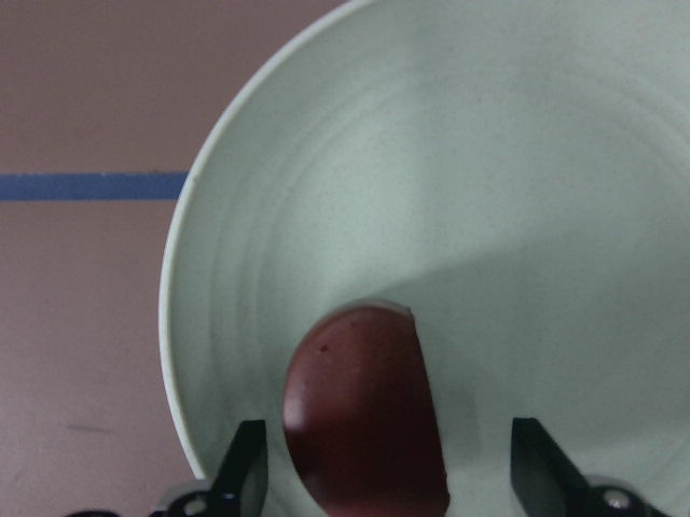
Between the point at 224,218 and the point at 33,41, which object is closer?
the point at 224,218

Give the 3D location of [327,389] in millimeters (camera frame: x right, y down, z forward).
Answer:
(-6, 33, 124)

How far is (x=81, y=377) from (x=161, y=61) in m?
0.114

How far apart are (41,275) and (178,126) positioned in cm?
7.2

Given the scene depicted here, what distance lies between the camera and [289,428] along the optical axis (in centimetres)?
12.9

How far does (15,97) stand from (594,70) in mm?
196

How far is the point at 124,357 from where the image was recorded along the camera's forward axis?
6.80 inches

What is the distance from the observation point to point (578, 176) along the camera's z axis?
155 millimetres

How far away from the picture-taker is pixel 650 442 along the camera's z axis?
0.152 meters

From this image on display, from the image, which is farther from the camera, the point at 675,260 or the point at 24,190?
the point at 24,190

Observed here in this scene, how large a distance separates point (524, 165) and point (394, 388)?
8.2 cm

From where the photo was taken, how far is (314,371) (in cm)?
12.6

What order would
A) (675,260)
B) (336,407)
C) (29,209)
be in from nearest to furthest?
(336,407), (675,260), (29,209)

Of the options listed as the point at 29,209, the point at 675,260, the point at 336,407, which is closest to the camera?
the point at 336,407

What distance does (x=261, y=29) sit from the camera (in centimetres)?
16.9

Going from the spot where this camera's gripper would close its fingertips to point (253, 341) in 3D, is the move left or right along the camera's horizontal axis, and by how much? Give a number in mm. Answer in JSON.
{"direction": "left", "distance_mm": 43}

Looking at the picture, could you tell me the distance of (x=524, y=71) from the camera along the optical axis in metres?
0.154

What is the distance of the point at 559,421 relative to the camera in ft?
0.509

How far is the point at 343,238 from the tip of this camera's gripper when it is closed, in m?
0.066

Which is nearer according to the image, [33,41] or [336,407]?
[336,407]

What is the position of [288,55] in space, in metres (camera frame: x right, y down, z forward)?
(-0.017, -0.057, 0.140)

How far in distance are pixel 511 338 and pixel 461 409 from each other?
0.090 feet

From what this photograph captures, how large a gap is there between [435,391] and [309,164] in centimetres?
8.3

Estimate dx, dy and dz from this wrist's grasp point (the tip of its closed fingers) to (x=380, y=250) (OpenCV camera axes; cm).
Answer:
(-0.2, -6.1, 0.0)

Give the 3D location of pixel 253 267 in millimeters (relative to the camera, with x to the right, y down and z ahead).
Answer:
(-31, 3, 160)

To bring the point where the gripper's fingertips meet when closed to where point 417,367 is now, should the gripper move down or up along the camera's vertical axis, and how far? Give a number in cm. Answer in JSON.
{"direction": "up", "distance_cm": 3.1}

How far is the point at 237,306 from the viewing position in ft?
0.522
